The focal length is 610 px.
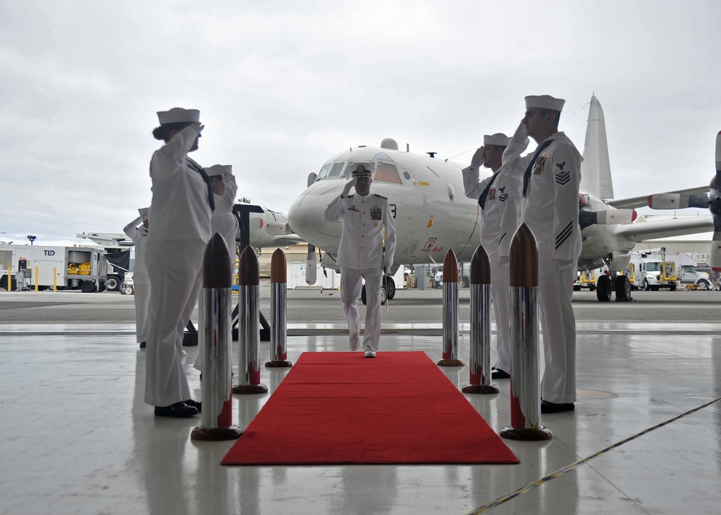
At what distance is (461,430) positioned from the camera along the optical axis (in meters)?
3.12

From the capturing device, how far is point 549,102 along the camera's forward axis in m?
4.02

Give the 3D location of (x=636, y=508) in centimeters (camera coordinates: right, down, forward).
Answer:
(91, 83, 201)

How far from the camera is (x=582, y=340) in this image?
7867 mm

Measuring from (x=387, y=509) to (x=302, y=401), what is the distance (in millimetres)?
1974

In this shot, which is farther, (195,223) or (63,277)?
(63,277)

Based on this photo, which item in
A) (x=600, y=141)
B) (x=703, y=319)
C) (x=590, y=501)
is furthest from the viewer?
(x=600, y=141)

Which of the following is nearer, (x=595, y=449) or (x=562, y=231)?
(x=595, y=449)

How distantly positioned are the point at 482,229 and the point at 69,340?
564cm

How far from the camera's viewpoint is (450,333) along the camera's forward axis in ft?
18.7

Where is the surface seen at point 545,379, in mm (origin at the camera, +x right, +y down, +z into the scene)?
(1147, 753, 3771)

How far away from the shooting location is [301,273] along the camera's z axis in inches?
1928

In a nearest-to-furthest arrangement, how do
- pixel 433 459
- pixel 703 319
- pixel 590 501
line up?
pixel 590 501 < pixel 433 459 < pixel 703 319

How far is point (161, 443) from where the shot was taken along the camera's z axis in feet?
9.55

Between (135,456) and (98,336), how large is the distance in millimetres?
6618

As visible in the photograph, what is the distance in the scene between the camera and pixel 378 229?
21.2ft

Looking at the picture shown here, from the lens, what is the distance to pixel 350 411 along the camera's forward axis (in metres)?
3.59

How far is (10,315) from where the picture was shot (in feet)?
44.1

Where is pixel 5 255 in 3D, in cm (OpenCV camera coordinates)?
(-2553, -13, 4372)

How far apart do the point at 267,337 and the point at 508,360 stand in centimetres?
389

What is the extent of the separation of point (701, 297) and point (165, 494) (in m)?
29.1

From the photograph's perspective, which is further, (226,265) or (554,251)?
(554,251)

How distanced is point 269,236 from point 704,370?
19.1m
